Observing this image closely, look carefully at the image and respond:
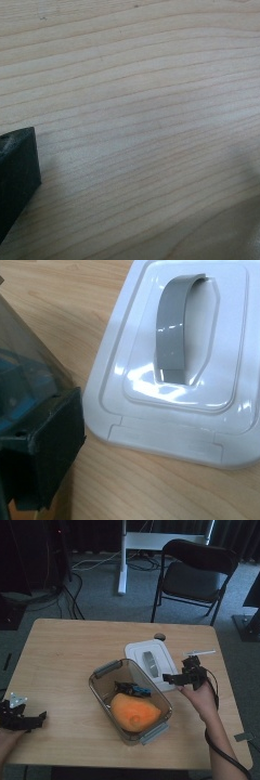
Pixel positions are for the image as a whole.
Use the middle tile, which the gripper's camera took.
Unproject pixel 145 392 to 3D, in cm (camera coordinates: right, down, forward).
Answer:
(1.4, 0.2, 20.8)

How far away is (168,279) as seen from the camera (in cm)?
26.4

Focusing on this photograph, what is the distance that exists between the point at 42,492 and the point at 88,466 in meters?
0.142

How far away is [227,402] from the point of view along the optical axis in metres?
0.182

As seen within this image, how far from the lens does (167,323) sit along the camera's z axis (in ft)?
0.612

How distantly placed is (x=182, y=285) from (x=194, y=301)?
4.4 cm

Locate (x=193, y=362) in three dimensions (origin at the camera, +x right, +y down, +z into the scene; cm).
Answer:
(5.7, -2.5, 20.5)

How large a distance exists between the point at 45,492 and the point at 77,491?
0.141 metres

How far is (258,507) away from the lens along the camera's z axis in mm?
154

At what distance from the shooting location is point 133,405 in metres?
0.208

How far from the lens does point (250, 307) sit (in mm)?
211

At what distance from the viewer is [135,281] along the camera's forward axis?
26.9cm

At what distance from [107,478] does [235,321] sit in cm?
18.0

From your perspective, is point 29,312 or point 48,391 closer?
point 48,391

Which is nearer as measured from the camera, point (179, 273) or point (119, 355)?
point (119, 355)

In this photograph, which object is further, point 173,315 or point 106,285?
point 106,285

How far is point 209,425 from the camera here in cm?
18.0
